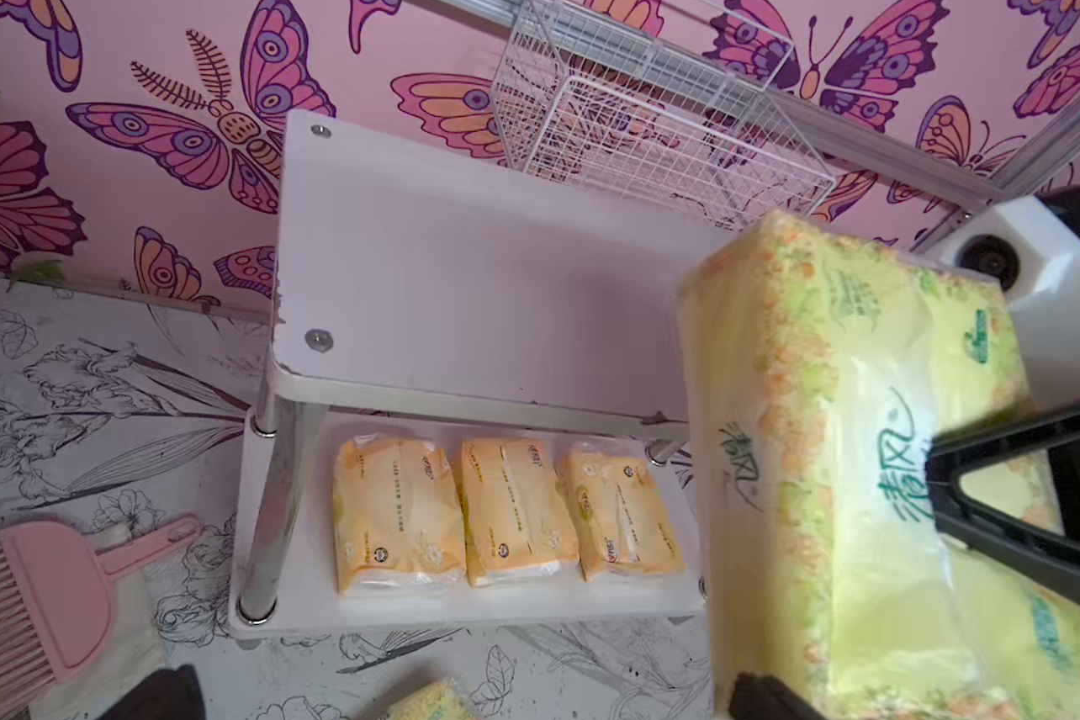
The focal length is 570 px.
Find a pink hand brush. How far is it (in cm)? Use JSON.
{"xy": [9, 613], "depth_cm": 41.2}
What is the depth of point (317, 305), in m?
0.247
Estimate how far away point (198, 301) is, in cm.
68.3
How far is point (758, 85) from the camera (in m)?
0.565
